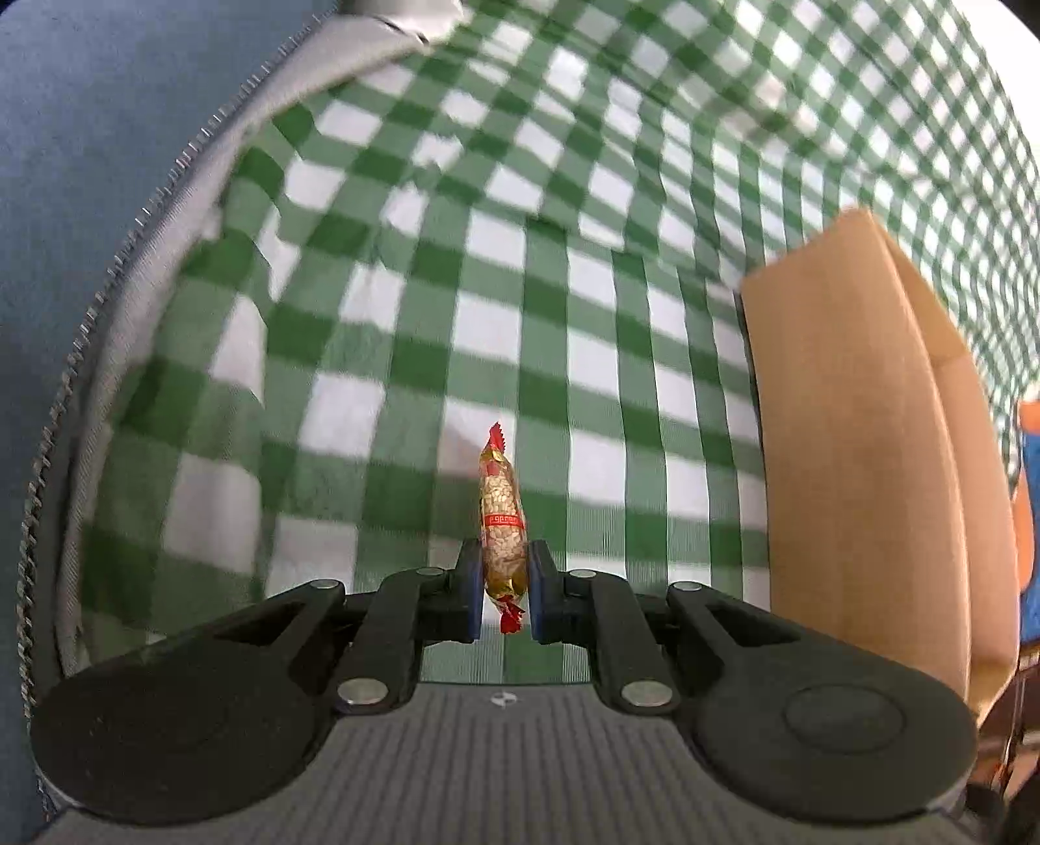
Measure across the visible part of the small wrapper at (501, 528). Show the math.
Real size ~ 1.4 cm
Opposite edges: (481, 529), (524, 527)
Size in the image = sqrt((524 - 481)**2 + (529 - 527)**2) = 43 px
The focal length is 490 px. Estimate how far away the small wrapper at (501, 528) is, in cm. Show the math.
Distance from the camera = focal length * real size / size in the image = 490 * 1.4 / 43 = 16.0 cm
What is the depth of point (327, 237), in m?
0.204
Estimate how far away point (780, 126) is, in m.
0.384
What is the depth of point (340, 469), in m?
0.176
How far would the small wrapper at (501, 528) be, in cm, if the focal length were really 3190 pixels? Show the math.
Distance from the camera = focal length * real size / size in the image = 3190 * 1.4 / 43 = 103.9 cm
